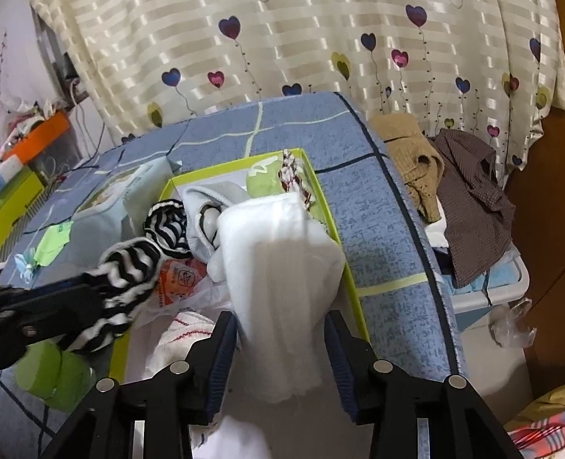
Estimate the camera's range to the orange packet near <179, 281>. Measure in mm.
about 166 mm
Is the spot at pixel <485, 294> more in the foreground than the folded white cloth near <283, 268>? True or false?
false
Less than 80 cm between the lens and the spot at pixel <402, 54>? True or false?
true
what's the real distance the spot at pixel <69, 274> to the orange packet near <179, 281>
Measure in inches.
about 4.0 in
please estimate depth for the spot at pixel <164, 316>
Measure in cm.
about 15.5 cm
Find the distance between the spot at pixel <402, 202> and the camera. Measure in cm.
about 20.8 cm
